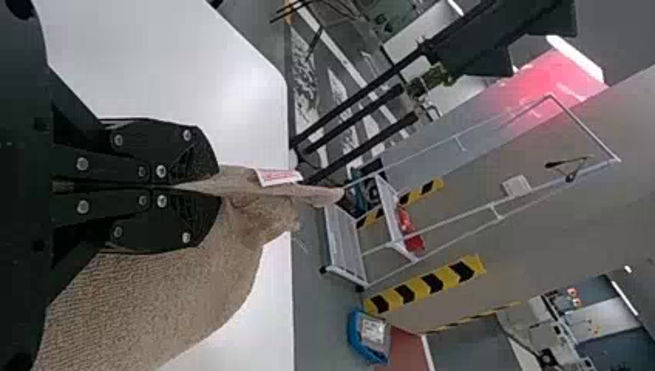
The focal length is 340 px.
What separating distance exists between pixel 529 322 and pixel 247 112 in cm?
708.1

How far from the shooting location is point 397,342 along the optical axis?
2.405 m

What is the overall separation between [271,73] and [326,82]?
11.700ft

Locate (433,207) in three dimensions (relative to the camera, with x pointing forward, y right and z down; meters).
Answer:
(2.253, 0.677, 0.160)

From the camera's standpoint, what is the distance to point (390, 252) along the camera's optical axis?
223.5 centimetres

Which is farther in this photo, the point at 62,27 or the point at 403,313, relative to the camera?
the point at 403,313

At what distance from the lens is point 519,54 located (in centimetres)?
648.5

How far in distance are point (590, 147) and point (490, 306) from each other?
121.2cm

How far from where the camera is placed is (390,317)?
2.288m

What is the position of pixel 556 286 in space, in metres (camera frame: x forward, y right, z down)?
(2.177, 1.470, 0.673)

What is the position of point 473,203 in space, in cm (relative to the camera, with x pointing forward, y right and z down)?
(208.5, 87.8, 12.0)

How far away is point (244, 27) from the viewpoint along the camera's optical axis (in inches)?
123.27

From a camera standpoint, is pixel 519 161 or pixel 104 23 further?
pixel 519 161

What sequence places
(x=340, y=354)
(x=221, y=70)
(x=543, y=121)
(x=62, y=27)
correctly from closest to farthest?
(x=62, y=27) < (x=221, y=70) < (x=340, y=354) < (x=543, y=121)

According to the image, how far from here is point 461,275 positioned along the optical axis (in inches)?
76.27

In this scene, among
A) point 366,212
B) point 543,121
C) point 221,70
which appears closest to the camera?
point 221,70

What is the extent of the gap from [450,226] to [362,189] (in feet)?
2.778

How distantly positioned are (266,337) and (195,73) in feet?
1.319

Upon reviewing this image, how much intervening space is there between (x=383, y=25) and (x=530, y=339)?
27.954ft

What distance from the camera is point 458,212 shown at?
2.125 meters

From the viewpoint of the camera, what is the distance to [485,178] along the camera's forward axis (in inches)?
83.02

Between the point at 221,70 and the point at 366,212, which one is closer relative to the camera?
the point at 221,70

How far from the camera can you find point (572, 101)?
2.080m
